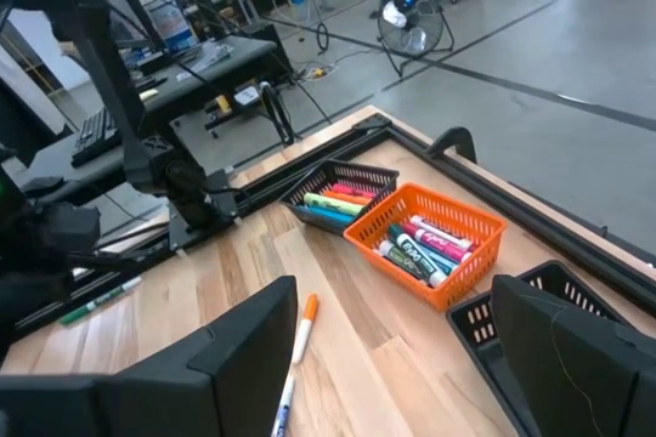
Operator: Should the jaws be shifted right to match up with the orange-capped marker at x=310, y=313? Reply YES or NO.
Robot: NO
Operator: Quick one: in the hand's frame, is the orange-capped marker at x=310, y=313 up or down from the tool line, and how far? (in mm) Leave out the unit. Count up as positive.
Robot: -206
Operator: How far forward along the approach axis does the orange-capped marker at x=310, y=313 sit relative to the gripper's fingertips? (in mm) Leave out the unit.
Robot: 291
